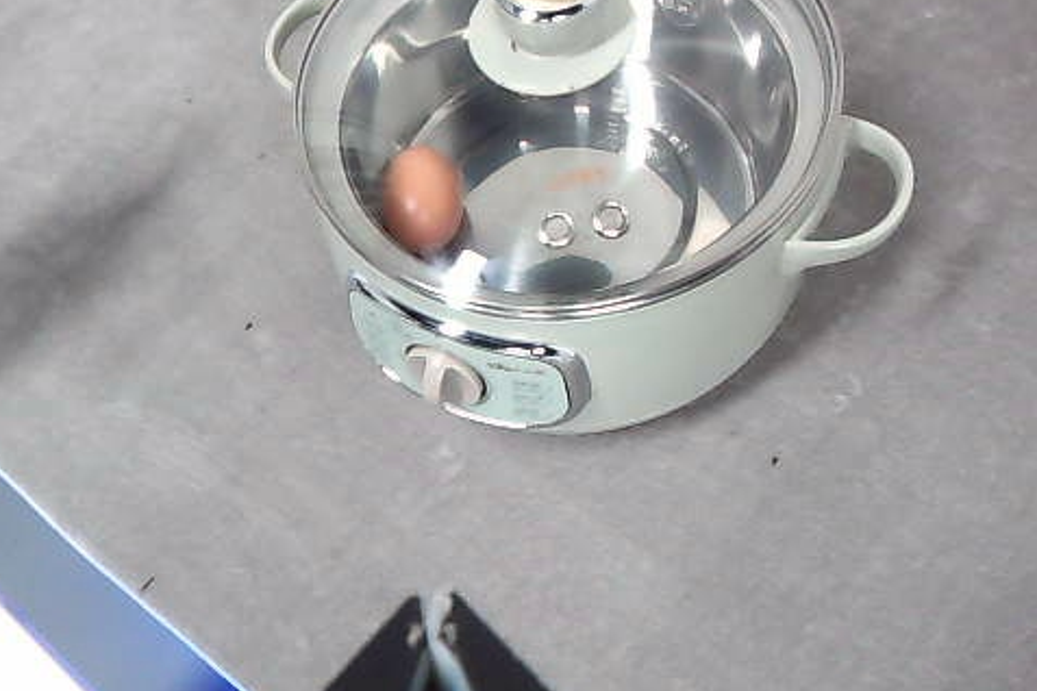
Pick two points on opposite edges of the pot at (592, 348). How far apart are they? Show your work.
True span: about 23.7 cm
Edges: (344, 280), (829, 12)
Span in pixels = sqrt((829 - 344)^2 + (280 - 12)^2) = 554 px
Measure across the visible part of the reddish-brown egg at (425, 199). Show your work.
True span: about 3.9 cm
Edges: (383, 199), (461, 199)
Span in pixels = 461 - 383 = 78 px
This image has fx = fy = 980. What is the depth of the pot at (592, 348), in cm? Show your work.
Distance from the camera = focal length * true span / span in pixels = 980 * 23.7 / 554 = 41.9 cm
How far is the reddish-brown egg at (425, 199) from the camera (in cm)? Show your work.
Distance from the camera = focal length * true span / span in pixels = 980 * 3.9 / 78 = 49.0 cm
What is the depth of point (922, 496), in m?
0.474
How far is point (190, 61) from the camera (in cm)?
65.4
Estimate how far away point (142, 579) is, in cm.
51.2
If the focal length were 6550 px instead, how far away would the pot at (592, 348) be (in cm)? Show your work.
Distance from the camera = focal length * true span / span in pixels = 6550 * 23.7 / 554 = 280.2 cm
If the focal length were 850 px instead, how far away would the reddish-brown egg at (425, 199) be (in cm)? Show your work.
Distance from the camera = focal length * true span / span in pixels = 850 * 3.9 / 78 = 42.5 cm
